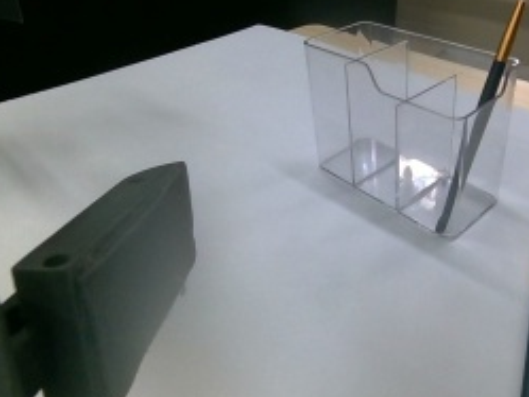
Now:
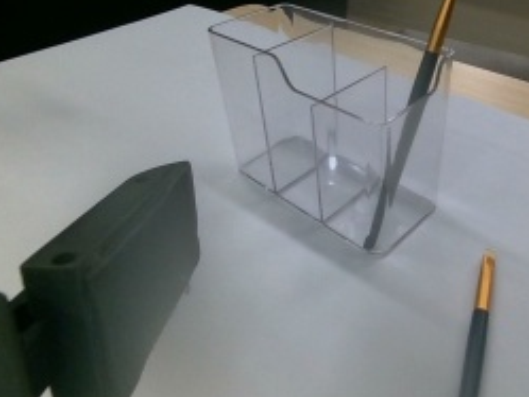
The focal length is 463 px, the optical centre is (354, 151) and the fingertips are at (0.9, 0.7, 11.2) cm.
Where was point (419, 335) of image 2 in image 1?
[488, 303]
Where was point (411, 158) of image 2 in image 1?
[478, 153]
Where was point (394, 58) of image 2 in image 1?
[464, 67]
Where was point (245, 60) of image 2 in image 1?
[337, 68]
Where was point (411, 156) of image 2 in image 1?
[478, 151]
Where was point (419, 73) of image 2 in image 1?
[488, 79]
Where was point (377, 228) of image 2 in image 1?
[448, 213]
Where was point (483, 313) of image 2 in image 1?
out of view
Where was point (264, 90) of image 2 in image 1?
[352, 93]
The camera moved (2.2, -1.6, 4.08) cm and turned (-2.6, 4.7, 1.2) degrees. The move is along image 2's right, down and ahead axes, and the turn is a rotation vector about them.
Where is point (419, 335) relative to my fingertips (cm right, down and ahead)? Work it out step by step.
Match in image 1: (488, 303)
Lens distortion: small
With the camera's turn undone = (488, 303) rotated by (2.6, -4.7, -1.2) degrees = (449, 275)
Shift in y = 275 - 335 = -60 px
Pixels from centre = 275 - 151 = 124 px
Depth = (focal length * move down - pixels from centre * move ahead) / shift = (463 * (-1.6) - 124 * 4.08) / (-60) = (-740.8 - 505.92) / (-60) = -1246.72 / (-60) = 20.8 cm
Right of the camera = (x - centre x) * depth / focal length = (419 - 354) * 20.8 / 463 = 2.9 cm
Down from the camera = (y - centre y) * depth / focal length = (335 - 151) * 20.8 / 463 = 8.3 cm
Offset = (right, down, depth) - fingertips = (2.9, 8.3, 20.8) - (0.9, 0.7, 11.2) = (2.0, 7.6, 9.6) cm
Would the fingertips close on that exact spot? no
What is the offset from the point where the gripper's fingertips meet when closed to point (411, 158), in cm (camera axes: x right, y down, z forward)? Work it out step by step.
Match in image 1: (478, 153)
Lens distortion: small
With the camera's turn undone = (478, 153) rotated by (2.6, -4.7, -1.2) degrees = (438, 130)
Shift in y = 130 - 158 = -28 px
Pixels from centre = 130 - 151 = -21 px
Depth = (focal length * move down - pixels from centre * move ahead) / shift = (463 * (-1.6) - (-21) * 4.08) / (-28) = (-740.8 - (-85.68)) / (-28) = -655.12 / (-28) = 23.4 cm
Right of the camera = (x - centre x) * depth / focal length = (411 - 354) * 23.4 / 463 = 2.9 cm
Down from the camera = (y - centre y) * depth / focal length = (158 - 151) * 23.4 / 463 = 0.4 cm
Offset = (right, down, depth) - fingertips = (2.9, 0.4, 23.4) - (0.9, 0.7, 11.2) = (2.0, -0.3, 12.2) cm
Would the fingertips close on that exact spot? no
